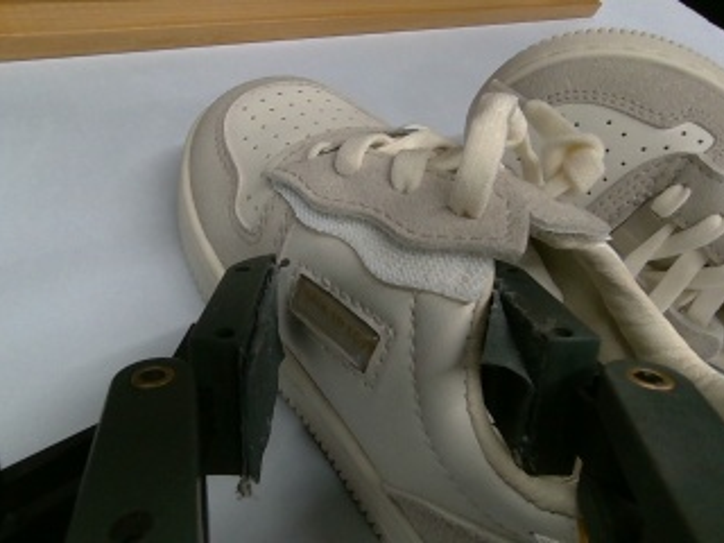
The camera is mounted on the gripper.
Operator: Which of pixel column 195, row 209 and pixel column 431, row 152 is at the greater distance from the camera?
A. pixel column 431, row 152 B. pixel column 195, row 209
Robot: B
Operator: If you measured from the camera, would pixel column 720, row 306 or pixel column 394, row 372 be closer?
A. pixel column 394, row 372 B. pixel column 720, row 306
Robot: A
Operator: Nearer to camera: pixel column 204, row 28, or the upright sneaker near column 360, row 340?
A. pixel column 204, row 28 B. the upright sneaker near column 360, row 340
Robot: B
Operator: the depth at pixel column 182, row 234?
A. 62 millimetres B. 141 millimetres C. 94 millimetres D. 41 millimetres
Robot: B
Operator: Less than 150 millimetres between the lens and pixel column 467, row 394?
A. Yes B. No
Robot: A
Operator: Estimate, in the real 3D scene, the distance from the upright sneaker near column 360, row 340 to pixel column 195, row 209.
A. 44 millimetres B. 95 millimetres C. 65 millimetres D. 30 millimetres
Robot: C
